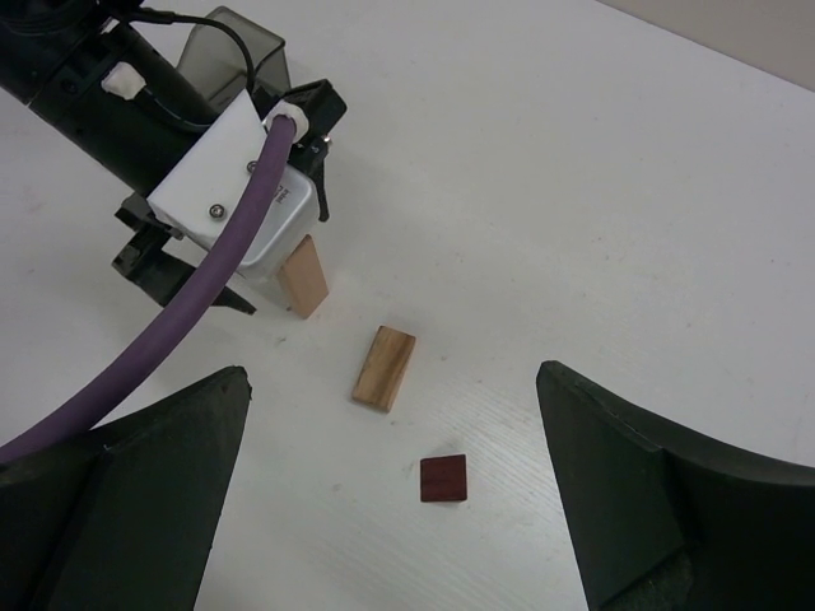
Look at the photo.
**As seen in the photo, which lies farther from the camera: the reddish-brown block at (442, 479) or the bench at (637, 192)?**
The bench

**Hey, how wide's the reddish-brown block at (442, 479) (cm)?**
3.3cm

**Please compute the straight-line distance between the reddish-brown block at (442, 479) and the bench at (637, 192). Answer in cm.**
31.1cm

